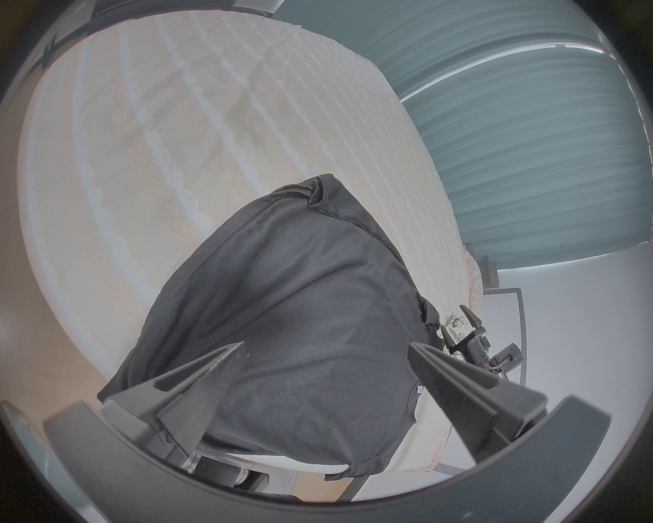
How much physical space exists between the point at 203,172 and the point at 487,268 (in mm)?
2110

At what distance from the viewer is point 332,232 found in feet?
0.81

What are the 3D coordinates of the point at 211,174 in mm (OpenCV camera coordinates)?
(-120, -91, 153)

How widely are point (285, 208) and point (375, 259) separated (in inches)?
7.13

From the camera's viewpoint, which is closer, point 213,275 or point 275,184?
point 213,275

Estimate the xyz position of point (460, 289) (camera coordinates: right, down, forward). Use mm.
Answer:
(770, 158, 857)

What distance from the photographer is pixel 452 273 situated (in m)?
0.75

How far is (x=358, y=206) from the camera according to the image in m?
0.29

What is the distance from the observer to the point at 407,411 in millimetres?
349

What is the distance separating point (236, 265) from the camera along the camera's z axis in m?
0.16

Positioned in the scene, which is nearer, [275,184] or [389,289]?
[275,184]

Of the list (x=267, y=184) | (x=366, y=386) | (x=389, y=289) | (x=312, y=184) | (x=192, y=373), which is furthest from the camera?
(x=389, y=289)

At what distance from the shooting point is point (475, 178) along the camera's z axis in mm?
1056

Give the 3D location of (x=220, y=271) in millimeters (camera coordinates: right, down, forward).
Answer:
(-99, 9, 150)

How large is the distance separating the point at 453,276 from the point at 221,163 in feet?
3.19

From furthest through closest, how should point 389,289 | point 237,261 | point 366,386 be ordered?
point 389,289
point 366,386
point 237,261

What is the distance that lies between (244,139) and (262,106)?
0.266 ft

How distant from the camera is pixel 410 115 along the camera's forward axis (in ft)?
3.41

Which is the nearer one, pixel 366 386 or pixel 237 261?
pixel 237 261

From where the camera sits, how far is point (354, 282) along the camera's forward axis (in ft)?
0.87

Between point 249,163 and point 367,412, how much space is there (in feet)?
1.39

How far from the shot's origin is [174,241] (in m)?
0.13

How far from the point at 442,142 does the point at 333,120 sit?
1.31 meters
